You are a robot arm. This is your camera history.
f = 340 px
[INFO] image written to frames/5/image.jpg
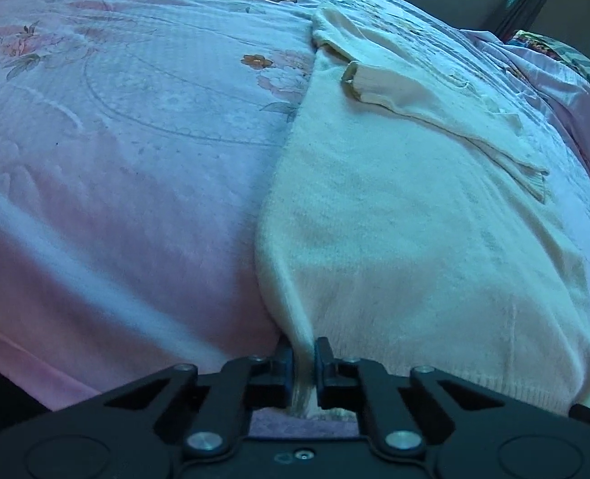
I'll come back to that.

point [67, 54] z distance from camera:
21.4 centimetres.
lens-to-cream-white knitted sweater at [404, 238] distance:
19.8 centimetres.
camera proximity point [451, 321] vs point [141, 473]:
Point [141, 473].
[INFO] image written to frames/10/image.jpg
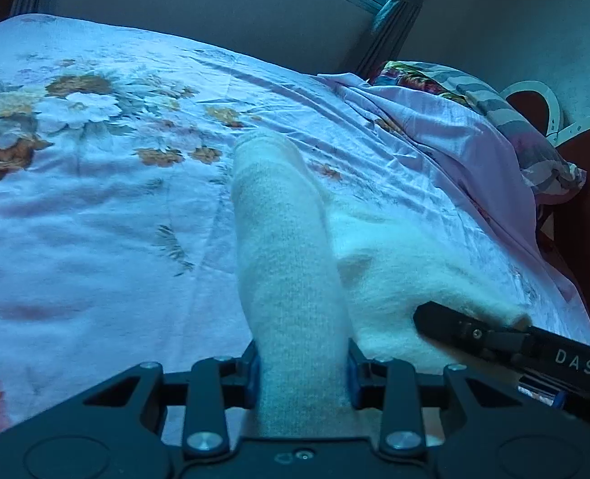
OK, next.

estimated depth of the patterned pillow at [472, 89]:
88.3 centimetres.
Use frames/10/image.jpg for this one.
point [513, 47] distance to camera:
123.6 centimetres.
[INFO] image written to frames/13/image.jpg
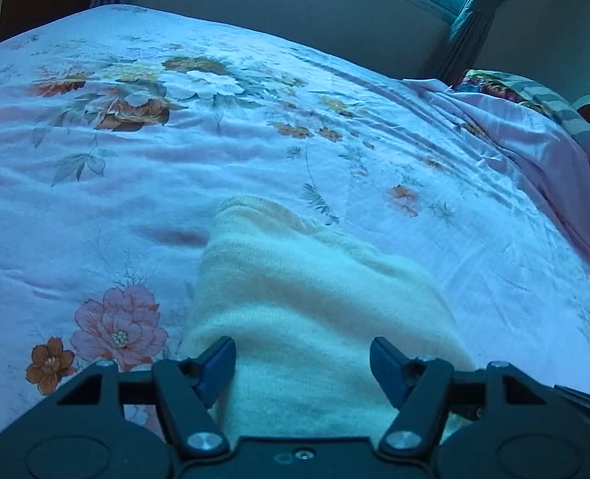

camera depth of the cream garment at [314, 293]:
20.0 centimetres.
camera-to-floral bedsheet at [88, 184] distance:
24.6 centimetres.
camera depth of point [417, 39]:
154.8 centimetres.
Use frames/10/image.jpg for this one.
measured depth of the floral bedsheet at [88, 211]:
27.1 centimetres.
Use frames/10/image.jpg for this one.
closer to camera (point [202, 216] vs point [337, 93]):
Point [202, 216].
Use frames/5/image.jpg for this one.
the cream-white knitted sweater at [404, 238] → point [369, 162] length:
6.5 centimetres.
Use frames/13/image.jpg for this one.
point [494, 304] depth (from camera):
31.0 centimetres.
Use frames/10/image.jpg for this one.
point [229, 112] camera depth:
55.3 centimetres.
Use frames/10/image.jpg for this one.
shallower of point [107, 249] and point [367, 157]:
Point [107, 249].
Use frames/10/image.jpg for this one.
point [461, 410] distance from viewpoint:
6.6 centimetres.
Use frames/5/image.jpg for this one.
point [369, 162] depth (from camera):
23.1 centimetres.
